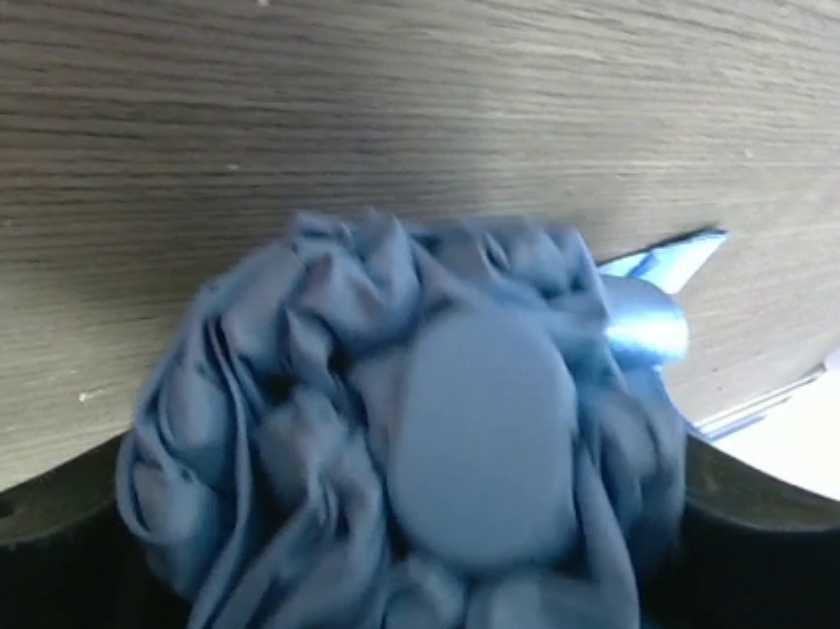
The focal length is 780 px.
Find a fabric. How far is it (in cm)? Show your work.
Position in the image: (263, 442)
Edge pixels: (117, 475), (683, 475)
Span in the image = 683 − 117 = 566 px
Actual span ≈ 5.9 cm
Depth = focal length × actual span ÷ span in the image = 780 × 5.9 ÷ 566 = 8.1 cm
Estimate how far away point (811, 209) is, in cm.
25.8
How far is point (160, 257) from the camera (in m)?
0.111
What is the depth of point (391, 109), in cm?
11.1
